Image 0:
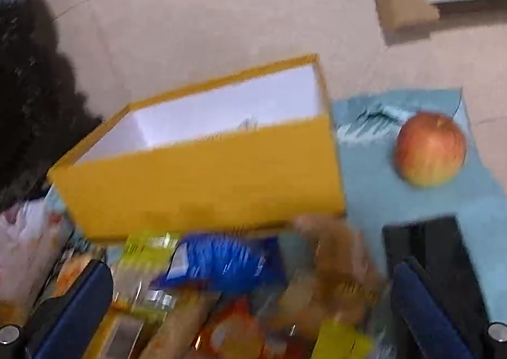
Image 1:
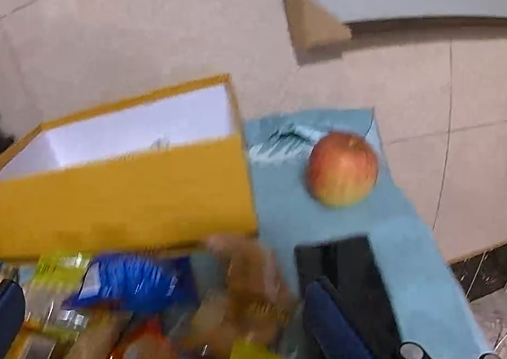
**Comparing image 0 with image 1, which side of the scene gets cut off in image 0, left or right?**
right

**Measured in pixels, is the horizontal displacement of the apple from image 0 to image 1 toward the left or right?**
left

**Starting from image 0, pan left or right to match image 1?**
right

